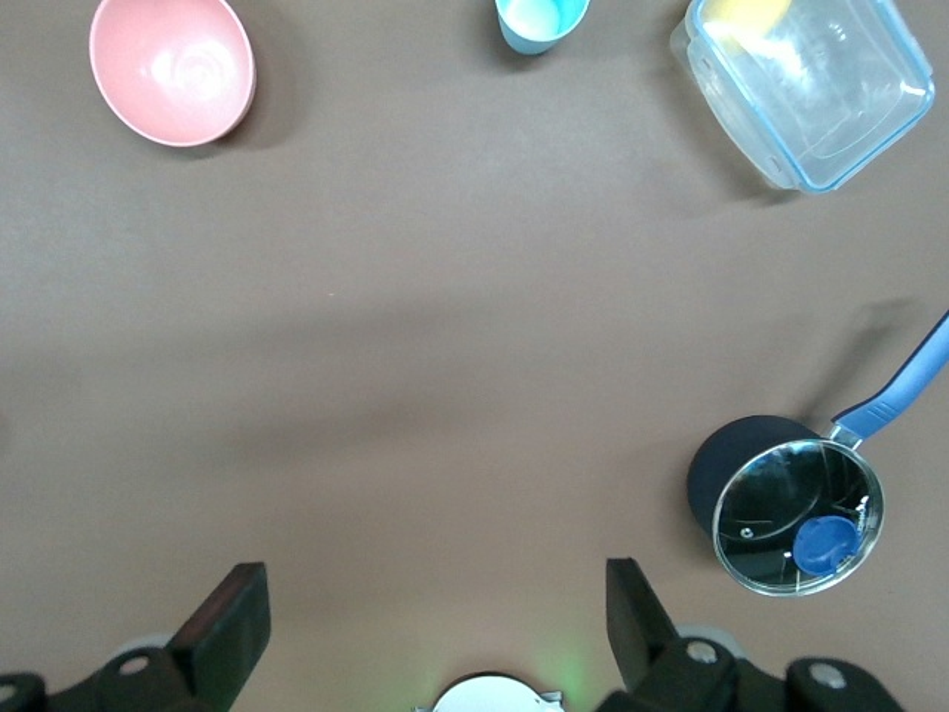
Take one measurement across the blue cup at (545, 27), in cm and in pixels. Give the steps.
Physical span: about 6.4 cm
Edges: (501, 27), (574, 27)
Span in pixels = 574 - 501 = 73 px
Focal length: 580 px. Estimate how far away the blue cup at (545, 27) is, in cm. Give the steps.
Distance = focal length * physical span / span in pixels = 580 * 6.4 / 73 = 50.8 cm
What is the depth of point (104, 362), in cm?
59.9
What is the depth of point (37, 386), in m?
0.60
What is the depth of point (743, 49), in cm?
50.2
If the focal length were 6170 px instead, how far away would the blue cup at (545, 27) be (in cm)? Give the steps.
Distance = focal length * physical span / span in pixels = 6170 * 6.4 / 73 = 540.9 cm
